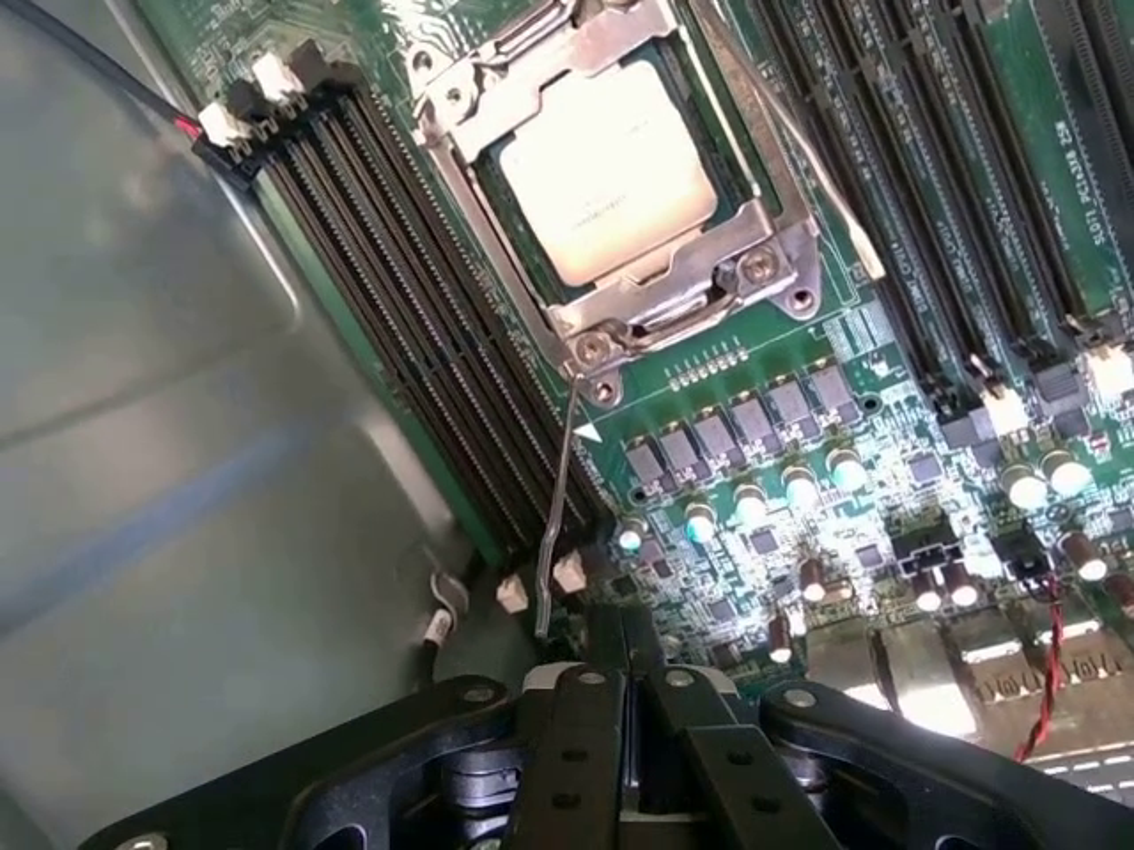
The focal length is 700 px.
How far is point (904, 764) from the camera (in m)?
0.086
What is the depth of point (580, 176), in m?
0.165
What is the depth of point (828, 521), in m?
0.190
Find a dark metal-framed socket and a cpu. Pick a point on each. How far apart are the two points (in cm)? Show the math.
Dark metal-framed socket: at (778, 264), depth ≈ 16.2 cm
Cpu: at (608, 172), depth ≈ 16.3 cm
Difference across the image ≈ 4.5 cm
Depth difference = 16.3 − 16.2 = 0.1 cm
Straight-line distance = √(difference across the image² + depth difference²) = √(4.5² + 0.1²) = 4.5 cm
